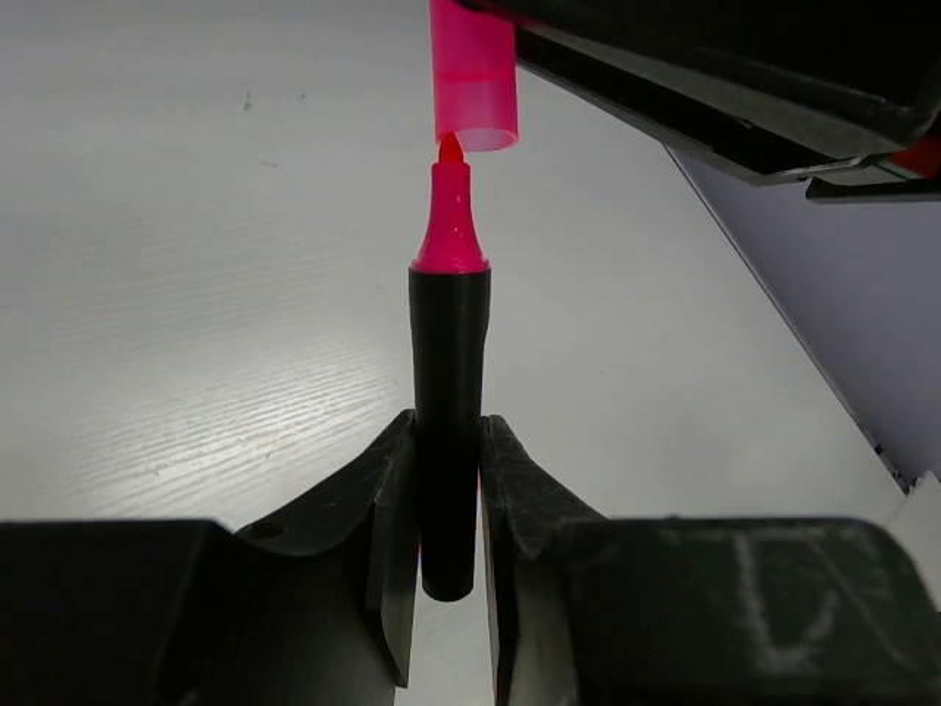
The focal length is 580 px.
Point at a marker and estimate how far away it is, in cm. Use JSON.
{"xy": [449, 272], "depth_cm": 11.2}
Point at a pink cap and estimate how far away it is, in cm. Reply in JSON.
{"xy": [472, 43], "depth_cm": 10.3}
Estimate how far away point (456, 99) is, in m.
0.106
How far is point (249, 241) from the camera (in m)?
0.342
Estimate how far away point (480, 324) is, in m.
0.119
